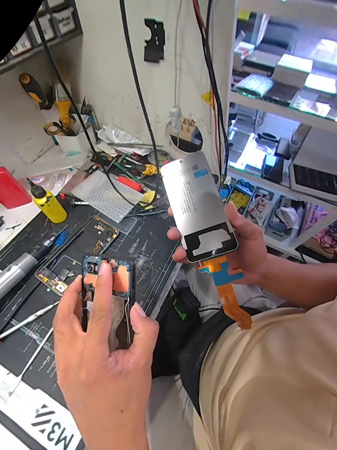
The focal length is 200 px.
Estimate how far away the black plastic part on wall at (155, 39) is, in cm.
34.9
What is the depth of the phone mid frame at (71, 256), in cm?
41.4
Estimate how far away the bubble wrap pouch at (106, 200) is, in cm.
46.9
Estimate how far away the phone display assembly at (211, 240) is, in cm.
28.8
